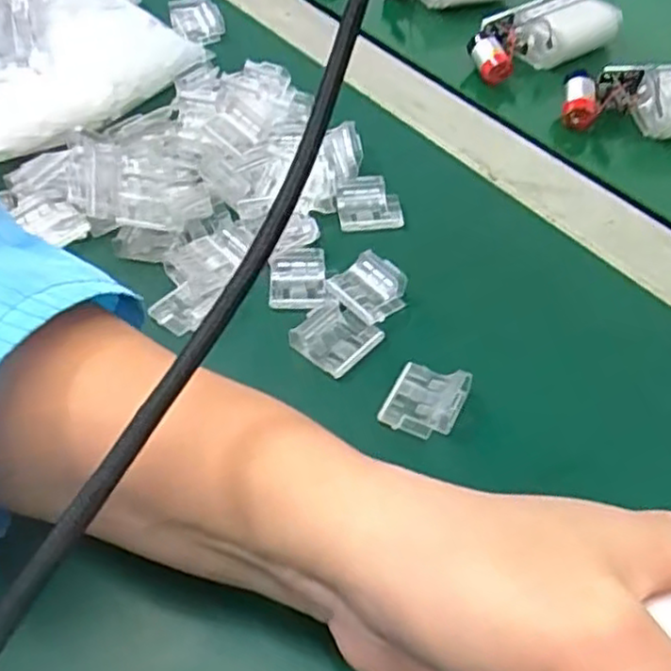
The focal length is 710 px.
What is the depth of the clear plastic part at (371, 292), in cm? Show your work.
Endpoints: (347, 268), (400, 310)
Physical span ≈ 2.7 cm
Span in pixels = √((400 - 347)² + (310 - 268)²) = 68 px
Distance = focal length · physical span / span in pixels = 710 · 2.7 / 68 = 28.2 cm
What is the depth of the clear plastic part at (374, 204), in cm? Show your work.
Endpoints: (336, 204), (400, 204)
Physical span ≈ 3.0 cm
Span in pixels = 400 - 336 = 64 px
Distance = focal length · physical span / span in pixels = 710 · 3.0 / 64 = 33.3 cm
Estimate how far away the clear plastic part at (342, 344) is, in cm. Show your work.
Endpoints: (307, 314), (364, 357)
Physical span ≈ 2.8 cm
Span in pixels = √((364 - 307)² + (357 - 314)²) = 71 px
Distance = focal length · physical span / span in pixels = 710 · 2.8 / 71 = 28.0 cm
